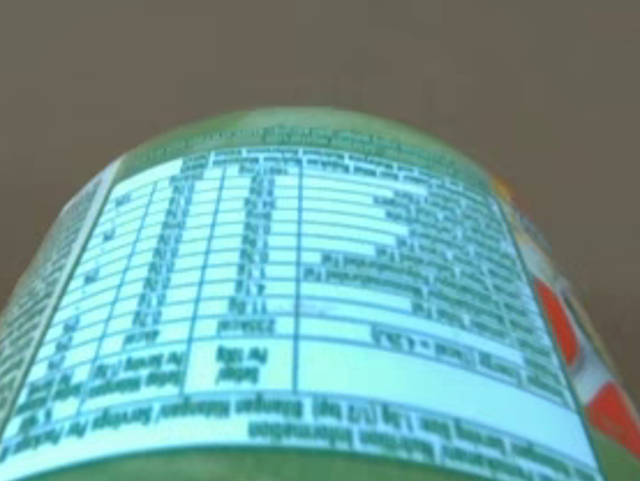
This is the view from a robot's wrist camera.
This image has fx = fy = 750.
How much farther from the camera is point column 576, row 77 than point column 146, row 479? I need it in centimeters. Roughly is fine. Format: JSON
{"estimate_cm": 18}
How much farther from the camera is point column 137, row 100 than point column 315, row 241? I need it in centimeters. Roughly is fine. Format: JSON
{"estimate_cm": 19}
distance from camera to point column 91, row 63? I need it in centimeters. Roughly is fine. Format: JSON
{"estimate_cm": 25}
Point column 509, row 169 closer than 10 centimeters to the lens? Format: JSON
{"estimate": false}
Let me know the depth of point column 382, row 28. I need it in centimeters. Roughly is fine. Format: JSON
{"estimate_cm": 23}
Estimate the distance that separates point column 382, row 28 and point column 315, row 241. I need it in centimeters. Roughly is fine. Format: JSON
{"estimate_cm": 18}
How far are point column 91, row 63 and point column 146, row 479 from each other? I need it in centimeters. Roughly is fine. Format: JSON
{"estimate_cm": 22}
